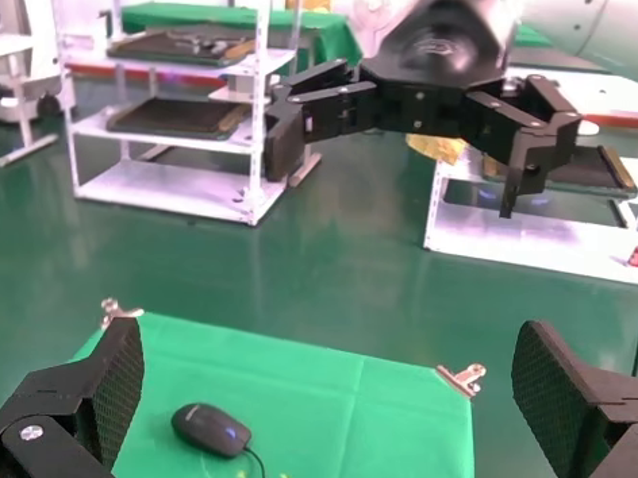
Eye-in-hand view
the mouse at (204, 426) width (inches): 2.0
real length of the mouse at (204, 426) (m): 0.093
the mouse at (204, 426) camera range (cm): 70.0
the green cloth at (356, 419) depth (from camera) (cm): 76.1
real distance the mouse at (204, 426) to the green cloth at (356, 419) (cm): 19.6
